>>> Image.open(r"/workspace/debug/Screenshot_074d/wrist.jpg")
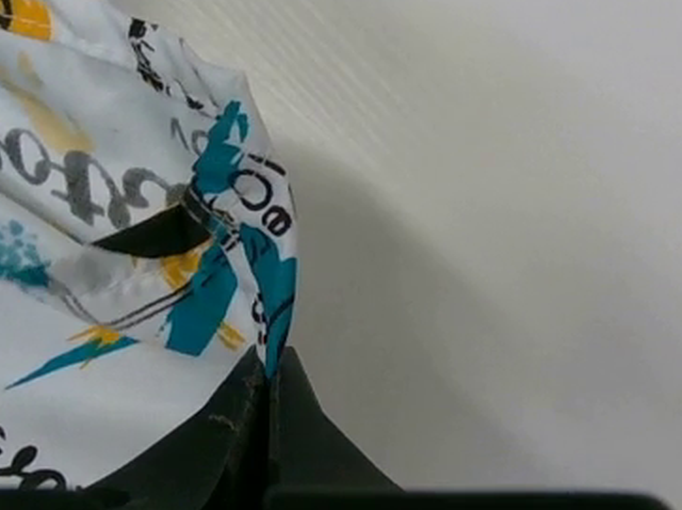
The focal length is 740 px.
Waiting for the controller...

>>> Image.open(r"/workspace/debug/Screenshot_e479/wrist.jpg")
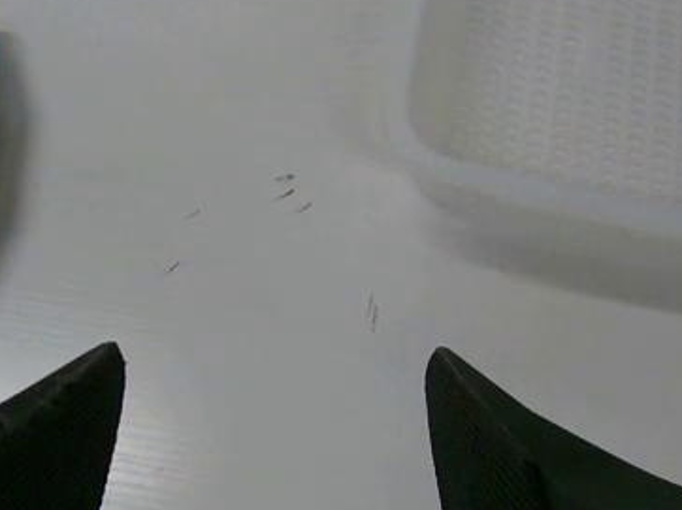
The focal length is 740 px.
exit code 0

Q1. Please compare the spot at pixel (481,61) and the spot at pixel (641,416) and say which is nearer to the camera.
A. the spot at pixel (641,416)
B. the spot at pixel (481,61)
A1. A.

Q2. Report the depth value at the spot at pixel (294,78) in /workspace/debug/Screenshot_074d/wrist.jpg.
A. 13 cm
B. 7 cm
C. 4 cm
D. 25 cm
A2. D.

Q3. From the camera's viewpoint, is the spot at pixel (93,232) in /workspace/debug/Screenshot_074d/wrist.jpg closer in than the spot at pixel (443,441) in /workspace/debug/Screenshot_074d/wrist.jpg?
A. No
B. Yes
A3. B.

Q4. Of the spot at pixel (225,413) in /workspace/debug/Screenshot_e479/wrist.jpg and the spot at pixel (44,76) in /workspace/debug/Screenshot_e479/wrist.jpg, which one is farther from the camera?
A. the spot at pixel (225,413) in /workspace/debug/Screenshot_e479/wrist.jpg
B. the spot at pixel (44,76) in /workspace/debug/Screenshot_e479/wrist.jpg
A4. B.

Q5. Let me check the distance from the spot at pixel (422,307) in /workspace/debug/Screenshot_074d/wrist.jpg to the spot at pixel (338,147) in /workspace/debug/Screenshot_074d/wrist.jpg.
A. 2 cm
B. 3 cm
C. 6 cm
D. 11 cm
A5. C.

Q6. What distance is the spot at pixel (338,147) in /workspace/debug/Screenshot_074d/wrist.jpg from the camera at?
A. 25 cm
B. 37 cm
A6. A.

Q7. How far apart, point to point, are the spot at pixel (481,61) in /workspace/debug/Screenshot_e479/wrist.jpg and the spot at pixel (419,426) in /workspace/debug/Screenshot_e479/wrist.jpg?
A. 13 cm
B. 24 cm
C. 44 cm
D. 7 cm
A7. B.

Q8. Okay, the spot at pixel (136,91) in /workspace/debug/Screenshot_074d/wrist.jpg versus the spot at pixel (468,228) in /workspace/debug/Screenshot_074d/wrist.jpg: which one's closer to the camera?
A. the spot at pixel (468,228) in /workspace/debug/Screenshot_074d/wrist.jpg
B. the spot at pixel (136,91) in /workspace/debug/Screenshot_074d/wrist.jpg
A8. B.

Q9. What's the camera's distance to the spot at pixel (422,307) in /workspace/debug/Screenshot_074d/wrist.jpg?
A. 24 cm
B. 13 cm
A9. A.

